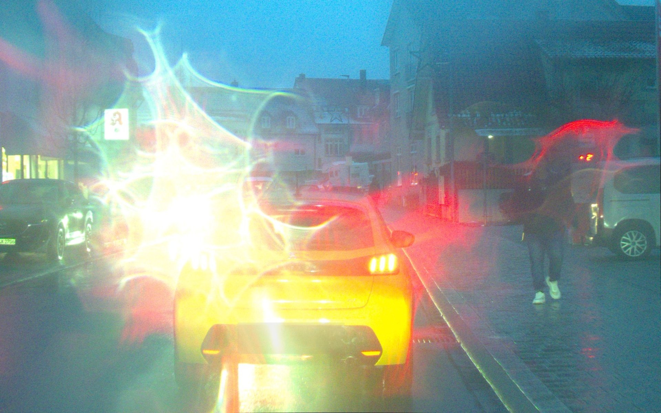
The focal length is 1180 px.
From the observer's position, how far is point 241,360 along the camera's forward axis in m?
7.60

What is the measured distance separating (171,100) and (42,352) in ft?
126

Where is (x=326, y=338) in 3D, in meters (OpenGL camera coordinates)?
(-0.01, -0.87, -7.62)

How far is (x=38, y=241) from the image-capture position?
74.9ft

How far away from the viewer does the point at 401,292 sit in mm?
7786

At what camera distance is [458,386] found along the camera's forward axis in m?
8.78

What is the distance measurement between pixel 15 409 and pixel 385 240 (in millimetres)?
2701

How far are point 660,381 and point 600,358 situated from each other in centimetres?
117

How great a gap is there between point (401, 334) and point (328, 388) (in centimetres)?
60

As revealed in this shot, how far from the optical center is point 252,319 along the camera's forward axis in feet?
25.1

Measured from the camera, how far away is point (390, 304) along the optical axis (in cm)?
778

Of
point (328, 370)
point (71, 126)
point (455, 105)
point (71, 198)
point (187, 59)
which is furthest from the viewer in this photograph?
point (455, 105)

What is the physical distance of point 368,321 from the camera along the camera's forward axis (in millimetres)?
7666

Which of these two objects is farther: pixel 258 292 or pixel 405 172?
pixel 405 172

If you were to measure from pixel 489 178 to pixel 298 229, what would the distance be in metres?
34.3

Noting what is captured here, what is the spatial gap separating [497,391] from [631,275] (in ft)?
32.3

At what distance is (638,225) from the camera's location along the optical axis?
804 inches

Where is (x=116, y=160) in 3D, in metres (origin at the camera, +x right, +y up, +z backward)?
(-9.24, 1.79, -51.46)

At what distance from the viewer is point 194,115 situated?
48.3 metres

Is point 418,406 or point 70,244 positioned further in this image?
point 70,244

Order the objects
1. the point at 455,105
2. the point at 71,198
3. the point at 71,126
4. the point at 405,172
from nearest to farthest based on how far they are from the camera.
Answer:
1. the point at 71,198
2. the point at 71,126
3. the point at 455,105
4. the point at 405,172

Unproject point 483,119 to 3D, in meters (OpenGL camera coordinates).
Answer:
(6.97, 3.69, -52.97)
